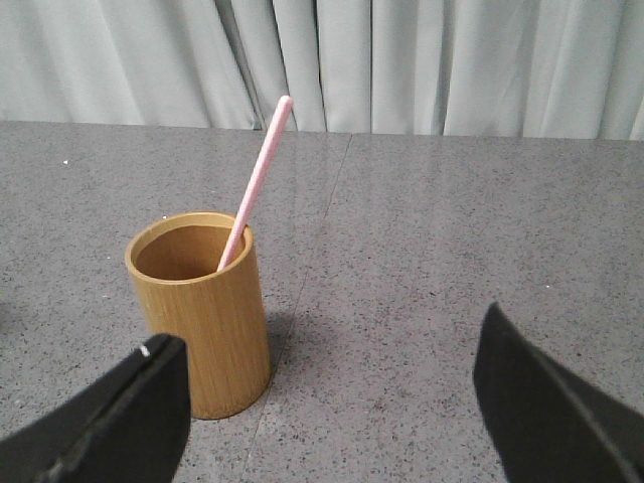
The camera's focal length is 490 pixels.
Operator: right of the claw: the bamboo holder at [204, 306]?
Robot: No.
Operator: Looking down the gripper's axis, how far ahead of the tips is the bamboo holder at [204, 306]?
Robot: Roughly 172 mm.
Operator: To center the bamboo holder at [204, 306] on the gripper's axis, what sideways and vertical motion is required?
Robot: Left: 75 mm; down: 81 mm.
